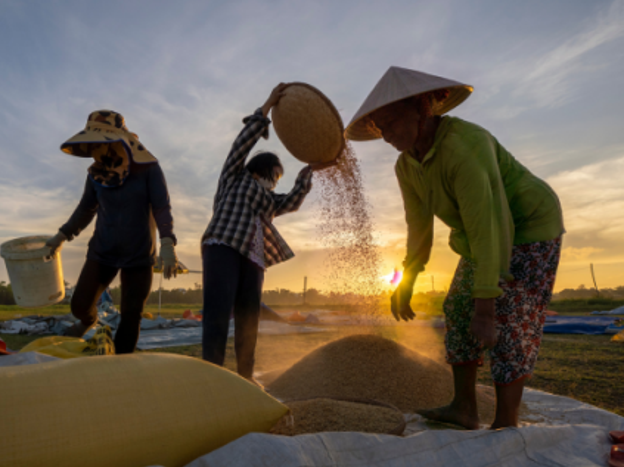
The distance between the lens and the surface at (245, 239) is 2.4 meters.
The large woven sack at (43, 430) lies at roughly 1.2 meters from the camera.
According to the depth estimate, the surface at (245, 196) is 2.5 meters from the camera.
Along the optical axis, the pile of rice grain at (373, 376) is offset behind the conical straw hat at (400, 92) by 0.9 meters.
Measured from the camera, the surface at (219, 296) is 2.4 meters away.
